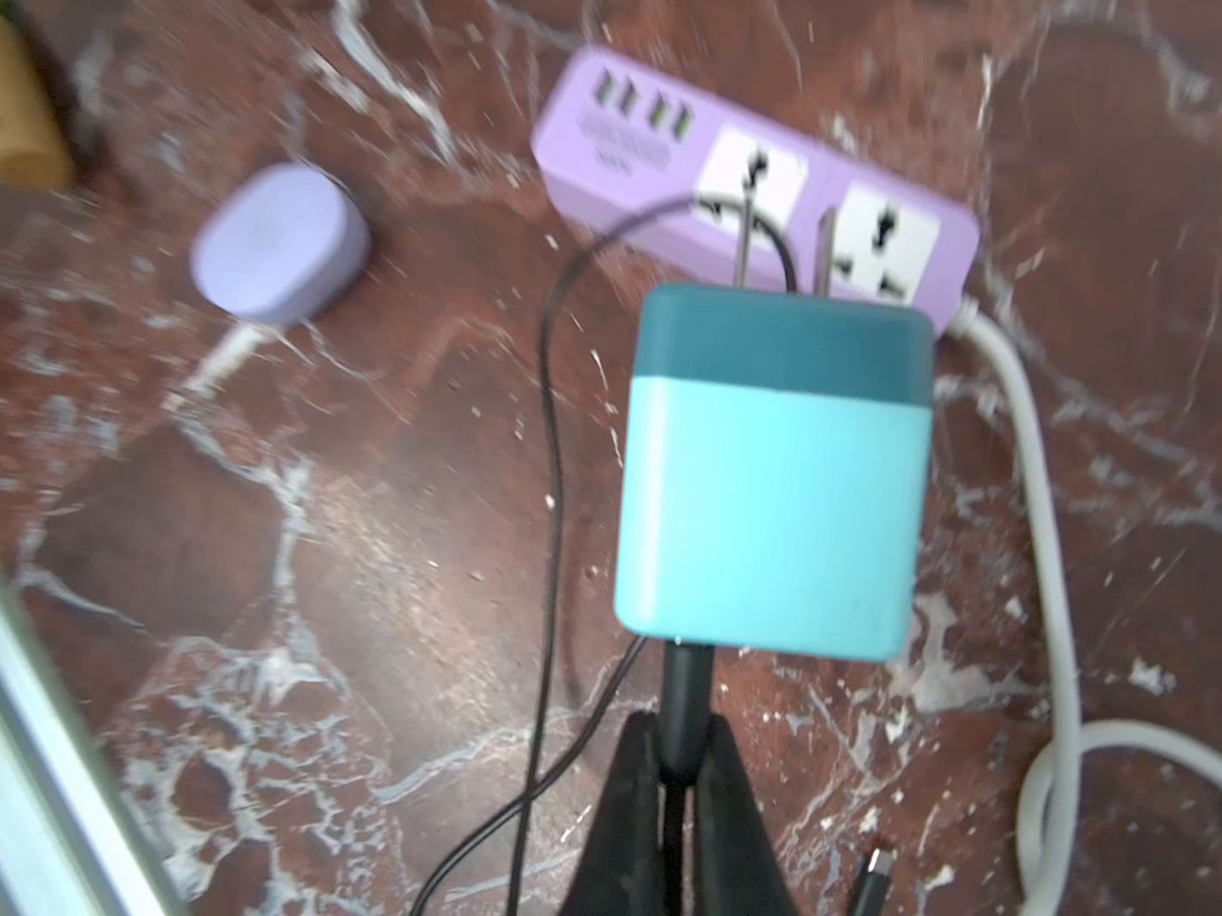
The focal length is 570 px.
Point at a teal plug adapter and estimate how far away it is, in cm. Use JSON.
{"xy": [783, 389], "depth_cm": 7.3}
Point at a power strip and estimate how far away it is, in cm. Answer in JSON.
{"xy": [635, 140], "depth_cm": 20.9}
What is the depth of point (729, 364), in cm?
7.3
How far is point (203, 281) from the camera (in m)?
0.208
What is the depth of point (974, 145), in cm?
23.9
